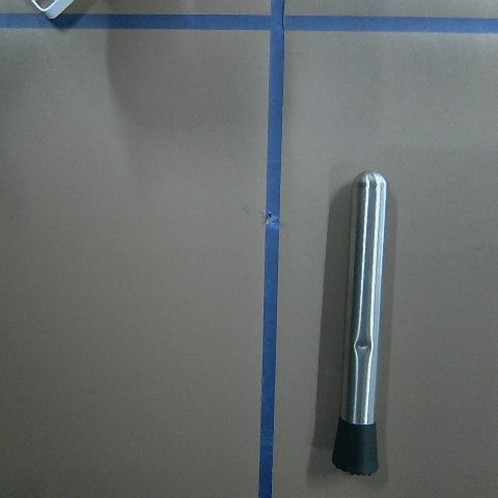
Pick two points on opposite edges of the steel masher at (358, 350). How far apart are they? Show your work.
Actual size ~ 21.0 cm
Edges: (354, 474), (365, 173)
Size in pixels = sqrt((365 - 354)**2 + (474 - 173)**2) = 301 px
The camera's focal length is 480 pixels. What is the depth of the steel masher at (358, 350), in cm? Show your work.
Depth = focal length * actual size / size in pixels = 480 * 21.0 / 301 = 33.5 cm
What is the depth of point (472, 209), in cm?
33.9
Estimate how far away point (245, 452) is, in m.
0.359
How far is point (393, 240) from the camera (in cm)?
34.2
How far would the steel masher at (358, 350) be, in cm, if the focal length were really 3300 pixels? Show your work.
Depth = focal length * actual size / size in pixels = 3300 * 21.0 / 301 = 230.2 cm
